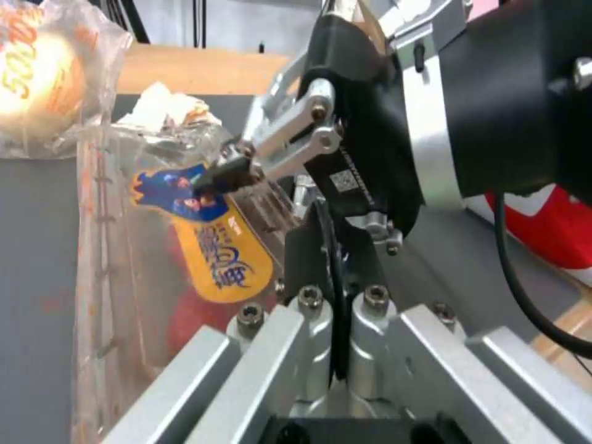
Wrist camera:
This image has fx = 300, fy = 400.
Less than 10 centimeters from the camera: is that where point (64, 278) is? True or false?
False.
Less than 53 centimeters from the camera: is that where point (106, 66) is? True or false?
True.
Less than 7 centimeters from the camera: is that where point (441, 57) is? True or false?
False.
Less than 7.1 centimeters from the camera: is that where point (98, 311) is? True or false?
False.
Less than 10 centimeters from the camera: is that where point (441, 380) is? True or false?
True.
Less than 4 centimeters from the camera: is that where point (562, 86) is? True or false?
False.
